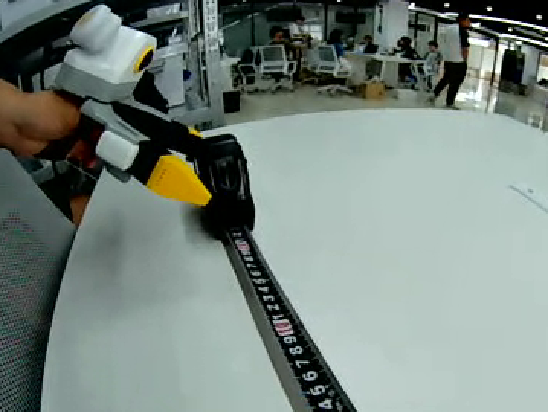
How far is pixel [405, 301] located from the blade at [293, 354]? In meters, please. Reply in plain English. Straight line: 0.10 meters.
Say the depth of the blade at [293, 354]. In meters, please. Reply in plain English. Roughly 0.17 meters from the viewpoint.
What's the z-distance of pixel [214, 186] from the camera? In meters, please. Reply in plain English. 0.29 meters, roughly.
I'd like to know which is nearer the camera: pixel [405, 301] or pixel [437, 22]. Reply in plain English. pixel [405, 301]
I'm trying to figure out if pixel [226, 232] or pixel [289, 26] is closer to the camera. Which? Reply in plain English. Pixel [226, 232] is nearer.
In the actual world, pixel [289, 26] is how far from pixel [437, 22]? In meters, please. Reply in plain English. It's about 2.64 meters.
